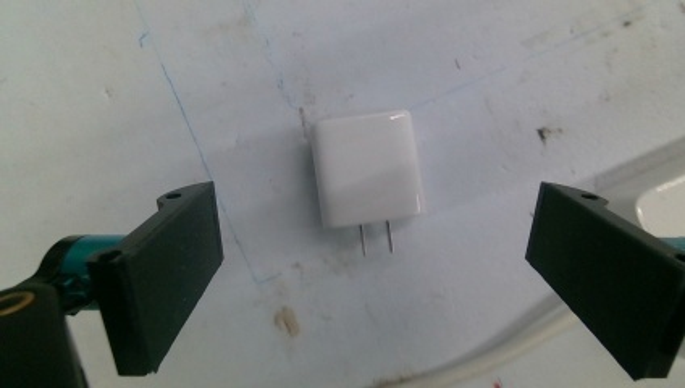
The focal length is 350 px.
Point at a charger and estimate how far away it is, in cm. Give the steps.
Location: (369, 170)
Edge pixels: (317, 191), (421, 176)
Apparent span = sqrt((421 - 317)^2 + (191 - 176)^2) = 105 px
True span ≈ 4.9 cm
Depth = focal length * true span / apparent span = 350 * 4.9 / 105 = 16.3 cm
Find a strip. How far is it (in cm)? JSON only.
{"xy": [666, 198], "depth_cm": 15.4}
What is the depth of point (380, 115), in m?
0.16
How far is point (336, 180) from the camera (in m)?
0.16
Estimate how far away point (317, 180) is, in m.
0.17
